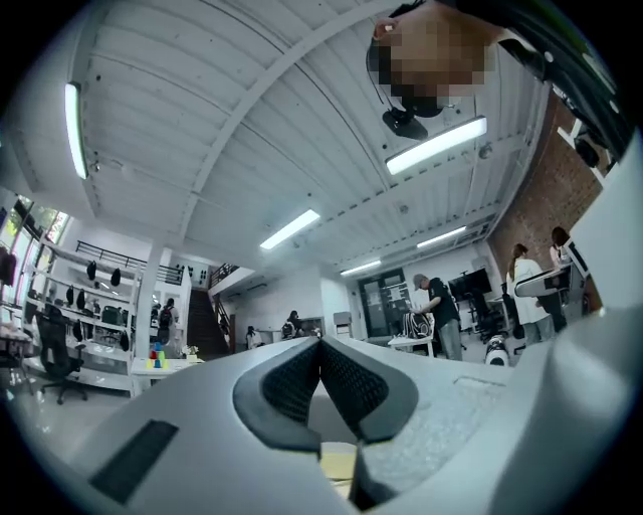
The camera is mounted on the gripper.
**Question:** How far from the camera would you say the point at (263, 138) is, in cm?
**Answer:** 128.7 centimeters or so.

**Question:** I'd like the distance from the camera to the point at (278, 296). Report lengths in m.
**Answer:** The camera is 4.799 meters from the point at (278, 296).

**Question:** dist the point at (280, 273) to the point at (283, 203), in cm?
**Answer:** I get 284.5 centimeters.

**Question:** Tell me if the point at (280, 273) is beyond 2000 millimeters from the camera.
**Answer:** Yes.

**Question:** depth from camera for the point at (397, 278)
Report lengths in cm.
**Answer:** That's 503.7 centimeters.

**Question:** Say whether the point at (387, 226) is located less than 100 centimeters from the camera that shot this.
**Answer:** No.

